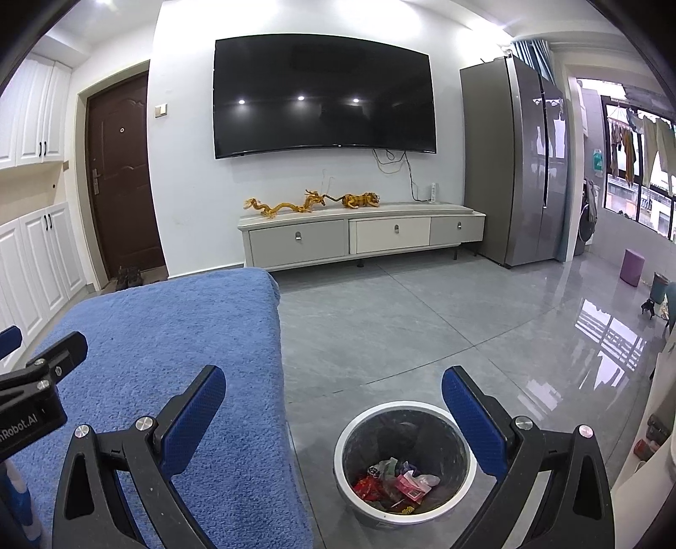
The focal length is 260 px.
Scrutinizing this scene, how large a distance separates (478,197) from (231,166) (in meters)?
1.917

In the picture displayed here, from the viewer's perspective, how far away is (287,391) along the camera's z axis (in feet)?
2.742

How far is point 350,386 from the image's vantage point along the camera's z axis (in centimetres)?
85.1

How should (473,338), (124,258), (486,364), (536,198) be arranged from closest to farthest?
(486,364) < (473,338) < (536,198) < (124,258)

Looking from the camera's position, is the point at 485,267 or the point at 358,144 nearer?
the point at 358,144

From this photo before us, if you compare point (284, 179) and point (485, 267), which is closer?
point (284, 179)

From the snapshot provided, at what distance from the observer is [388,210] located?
1.582 m

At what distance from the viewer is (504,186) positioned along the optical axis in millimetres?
1536

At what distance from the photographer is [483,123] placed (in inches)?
59.00

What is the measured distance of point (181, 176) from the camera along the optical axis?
133.6 centimetres

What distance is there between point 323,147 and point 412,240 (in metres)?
0.866

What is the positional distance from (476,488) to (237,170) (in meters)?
1.900

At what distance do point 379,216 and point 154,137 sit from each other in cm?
159.1

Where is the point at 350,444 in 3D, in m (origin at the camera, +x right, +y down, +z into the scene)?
(0.028, 0.264, 0.403)

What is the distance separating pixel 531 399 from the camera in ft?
2.238

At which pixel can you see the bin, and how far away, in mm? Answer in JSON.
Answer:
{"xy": [404, 460], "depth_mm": 489}

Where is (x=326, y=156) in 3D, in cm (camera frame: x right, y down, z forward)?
(-5.0, -91.5, 155.7)

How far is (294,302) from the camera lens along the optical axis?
138.7cm
